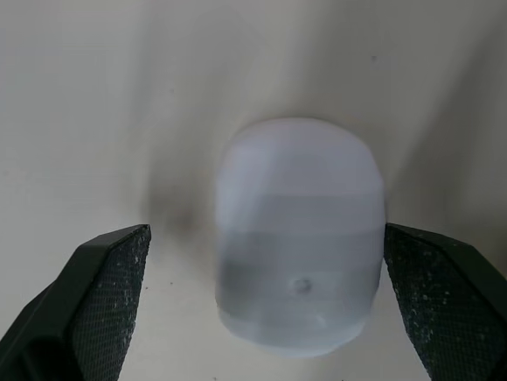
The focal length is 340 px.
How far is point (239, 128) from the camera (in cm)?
9.6
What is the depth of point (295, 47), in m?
0.090
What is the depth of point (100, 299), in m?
0.066
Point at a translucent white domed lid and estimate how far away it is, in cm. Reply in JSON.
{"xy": [300, 218], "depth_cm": 8.0}
